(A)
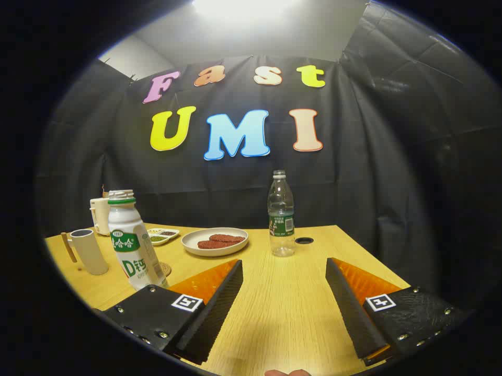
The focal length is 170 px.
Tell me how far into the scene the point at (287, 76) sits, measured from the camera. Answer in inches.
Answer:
approx. 31.6 inches
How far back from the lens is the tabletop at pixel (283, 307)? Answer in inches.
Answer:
approx. 7.2 inches
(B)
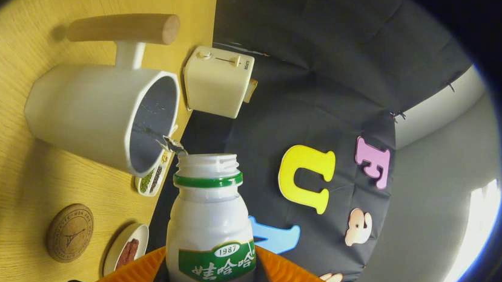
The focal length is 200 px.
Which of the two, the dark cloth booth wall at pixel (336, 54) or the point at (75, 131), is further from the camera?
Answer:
the dark cloth booth wall at pixel (336, 54)
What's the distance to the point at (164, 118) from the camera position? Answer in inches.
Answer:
approx. 4.9 inches
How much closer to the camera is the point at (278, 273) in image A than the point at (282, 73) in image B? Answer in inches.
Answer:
23.8 inches
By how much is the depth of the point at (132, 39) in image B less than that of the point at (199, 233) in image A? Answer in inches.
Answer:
18.6 inches
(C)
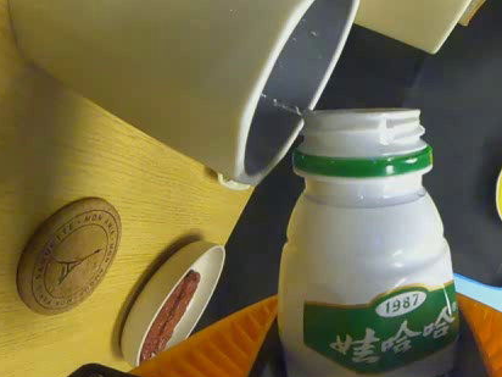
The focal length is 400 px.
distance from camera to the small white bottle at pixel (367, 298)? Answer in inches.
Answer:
approx. 3.7 inches
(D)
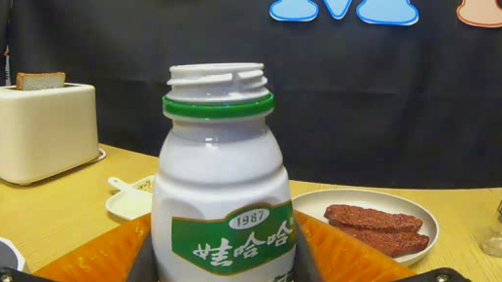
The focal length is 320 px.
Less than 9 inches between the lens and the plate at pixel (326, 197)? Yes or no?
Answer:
no
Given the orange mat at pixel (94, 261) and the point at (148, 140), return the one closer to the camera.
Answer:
the orange mat at pixel (94, 261)
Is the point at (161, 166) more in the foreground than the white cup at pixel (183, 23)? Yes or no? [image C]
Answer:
no
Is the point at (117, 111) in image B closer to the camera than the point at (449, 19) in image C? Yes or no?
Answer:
yes
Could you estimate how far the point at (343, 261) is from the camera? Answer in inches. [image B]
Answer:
approx. 28.9 inches
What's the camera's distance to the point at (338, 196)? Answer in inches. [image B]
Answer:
approx. 31.7 inches
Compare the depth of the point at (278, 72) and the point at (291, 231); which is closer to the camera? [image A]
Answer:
the point at (291, 231)
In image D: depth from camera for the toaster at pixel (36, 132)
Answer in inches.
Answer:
approx. 15.2 inches
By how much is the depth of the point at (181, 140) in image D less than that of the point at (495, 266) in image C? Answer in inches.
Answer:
21.9 inches
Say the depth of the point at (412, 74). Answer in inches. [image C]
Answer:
approx. 26.3 inches
